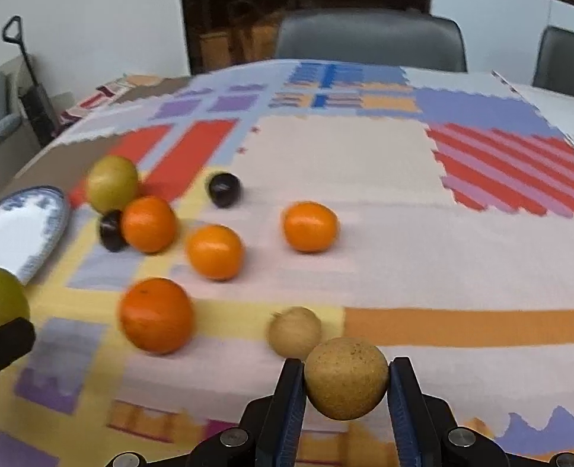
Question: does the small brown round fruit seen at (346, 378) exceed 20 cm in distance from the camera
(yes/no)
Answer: no

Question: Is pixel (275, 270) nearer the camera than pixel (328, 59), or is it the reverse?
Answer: pixel (275, 270)

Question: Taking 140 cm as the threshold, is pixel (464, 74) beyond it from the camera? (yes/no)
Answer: no

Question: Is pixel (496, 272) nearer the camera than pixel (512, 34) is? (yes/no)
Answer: yes

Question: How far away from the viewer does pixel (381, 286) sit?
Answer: It's about 20.2 cm away.

